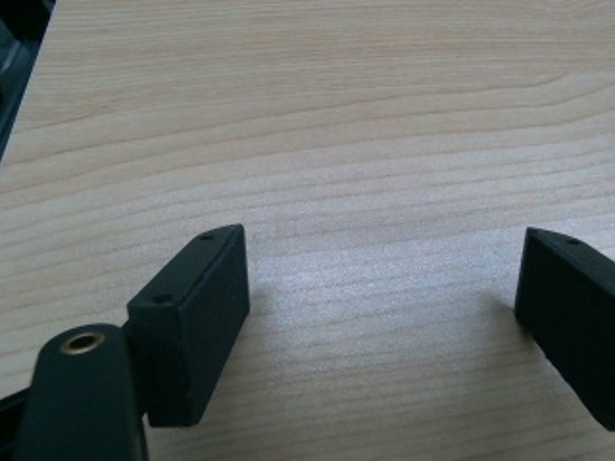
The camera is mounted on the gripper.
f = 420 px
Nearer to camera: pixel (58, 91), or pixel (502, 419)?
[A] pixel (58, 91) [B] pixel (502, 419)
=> B
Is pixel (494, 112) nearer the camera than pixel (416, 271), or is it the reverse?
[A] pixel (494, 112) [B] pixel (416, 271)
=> B
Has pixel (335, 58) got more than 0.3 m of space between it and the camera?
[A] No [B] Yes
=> A
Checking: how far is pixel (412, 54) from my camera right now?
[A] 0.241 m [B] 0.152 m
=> B
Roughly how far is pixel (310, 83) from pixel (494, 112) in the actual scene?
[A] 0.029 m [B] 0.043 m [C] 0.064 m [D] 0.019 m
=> C
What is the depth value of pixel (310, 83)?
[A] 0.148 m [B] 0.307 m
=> A
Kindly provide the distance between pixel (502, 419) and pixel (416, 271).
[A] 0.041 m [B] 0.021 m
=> A
